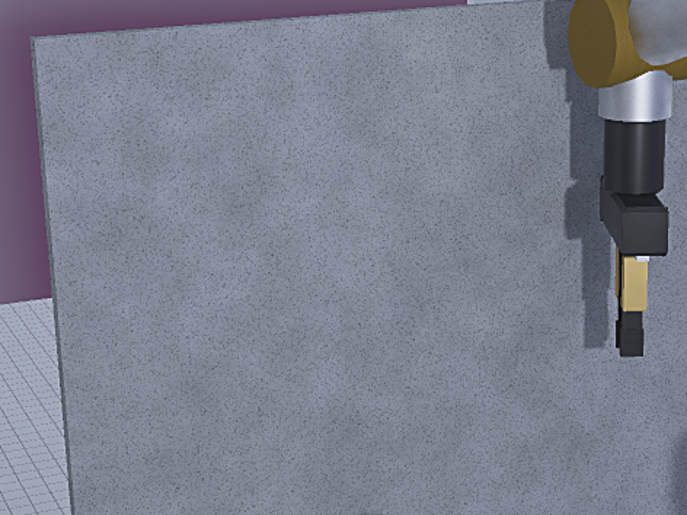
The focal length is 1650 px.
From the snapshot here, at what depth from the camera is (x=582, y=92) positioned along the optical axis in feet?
5.082

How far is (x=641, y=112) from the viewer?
141.8cm

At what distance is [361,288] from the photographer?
4.952 feet

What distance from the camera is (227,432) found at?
1.492 meters

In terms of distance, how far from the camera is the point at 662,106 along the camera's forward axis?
1423 mm

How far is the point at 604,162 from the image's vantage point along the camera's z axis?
1458mm

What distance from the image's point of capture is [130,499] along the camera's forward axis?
147.2cm

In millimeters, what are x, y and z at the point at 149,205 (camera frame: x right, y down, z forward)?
(-166, -44, 1419)

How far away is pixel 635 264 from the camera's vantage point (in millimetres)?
1461

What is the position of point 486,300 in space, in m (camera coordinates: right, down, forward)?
(0.136, 0.041, 1.560)

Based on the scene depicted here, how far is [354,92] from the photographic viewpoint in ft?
4.806
